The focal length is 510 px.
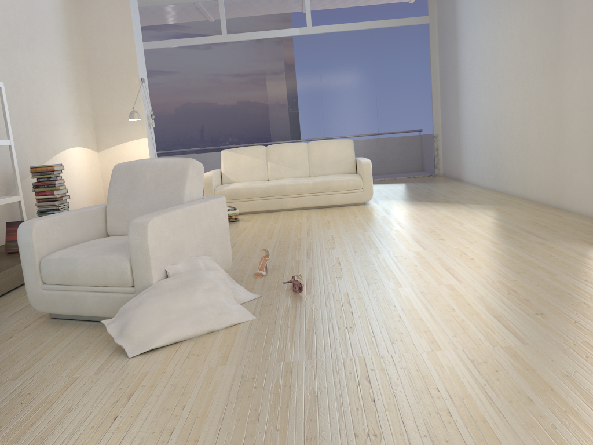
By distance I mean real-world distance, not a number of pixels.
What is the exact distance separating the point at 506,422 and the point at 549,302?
3.89 ft

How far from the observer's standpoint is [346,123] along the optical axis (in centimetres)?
951

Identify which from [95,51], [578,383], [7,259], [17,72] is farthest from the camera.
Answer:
[95,51]

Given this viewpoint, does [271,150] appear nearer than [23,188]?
No

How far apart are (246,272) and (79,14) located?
16.7 ft

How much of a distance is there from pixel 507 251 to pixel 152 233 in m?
2.45

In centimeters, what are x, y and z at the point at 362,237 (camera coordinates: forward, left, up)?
(452, -58, -14)

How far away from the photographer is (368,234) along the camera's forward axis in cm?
463

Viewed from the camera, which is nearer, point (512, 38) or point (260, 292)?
point (260, 292)

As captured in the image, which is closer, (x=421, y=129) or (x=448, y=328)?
(x=448, y=328)

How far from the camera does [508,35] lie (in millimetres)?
6053

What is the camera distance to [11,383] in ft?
7.04

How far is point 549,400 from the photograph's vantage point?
5.49 ft

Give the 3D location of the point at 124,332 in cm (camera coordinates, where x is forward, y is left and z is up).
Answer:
(238, 80, -51)

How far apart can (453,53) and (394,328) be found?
7071 mm

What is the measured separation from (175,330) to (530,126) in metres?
4.78

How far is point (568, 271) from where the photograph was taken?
304 centimetres

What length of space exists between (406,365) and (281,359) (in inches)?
20.4

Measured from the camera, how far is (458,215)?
5.25 meters

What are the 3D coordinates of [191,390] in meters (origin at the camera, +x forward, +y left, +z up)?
(1.95, 0.40, -0.64)

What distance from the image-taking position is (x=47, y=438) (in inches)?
66.7

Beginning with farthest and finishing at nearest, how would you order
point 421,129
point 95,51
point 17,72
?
point 421,129
point 95,51
point 17,72

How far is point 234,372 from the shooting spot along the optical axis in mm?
2067
